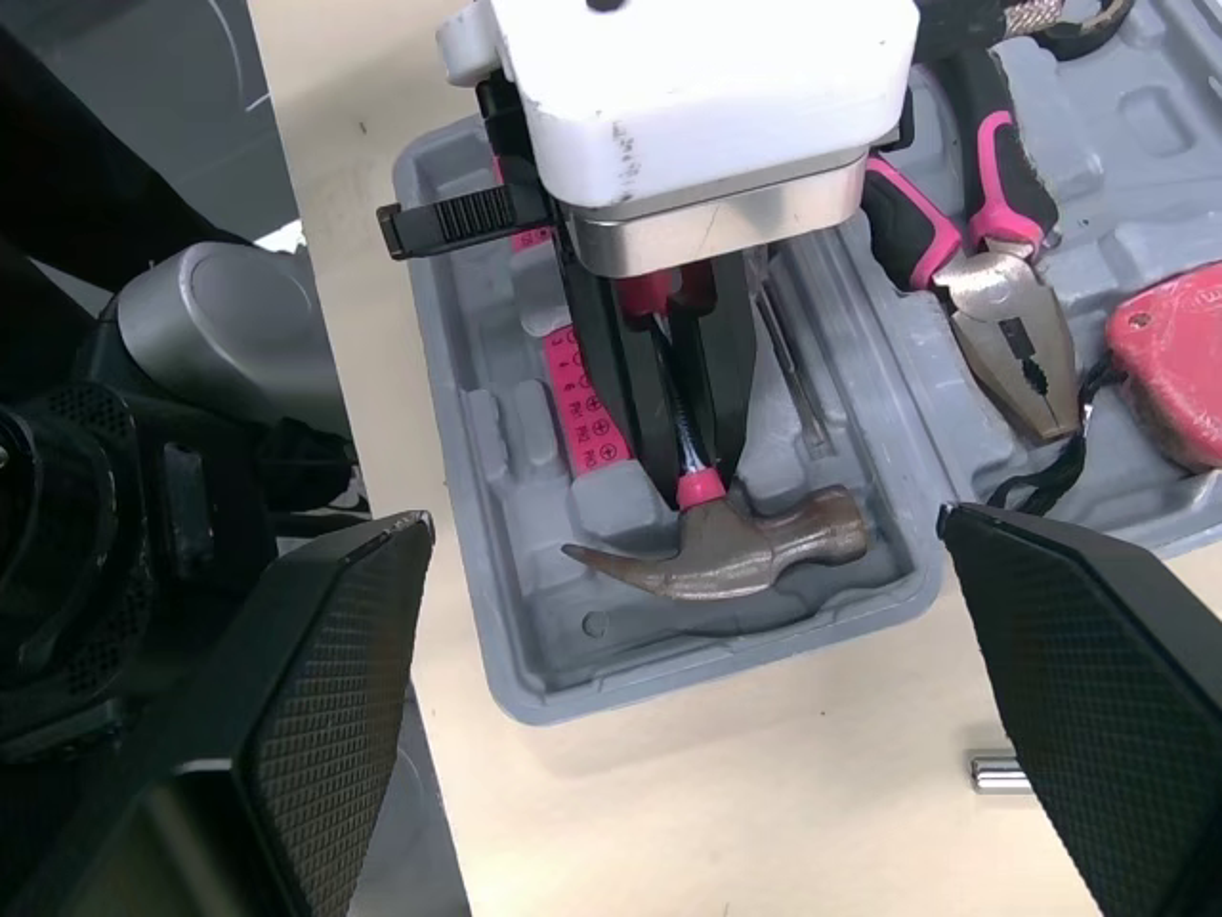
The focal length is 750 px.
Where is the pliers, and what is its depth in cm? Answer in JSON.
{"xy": [1007, 319], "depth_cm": 20.3}
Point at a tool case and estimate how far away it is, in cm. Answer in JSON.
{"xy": [1121, 123], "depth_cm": 22.0}
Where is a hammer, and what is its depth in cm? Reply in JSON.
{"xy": [732, 554], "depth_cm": 18.5}
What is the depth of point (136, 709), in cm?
27.3
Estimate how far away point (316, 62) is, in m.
0.319
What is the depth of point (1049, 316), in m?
0.201
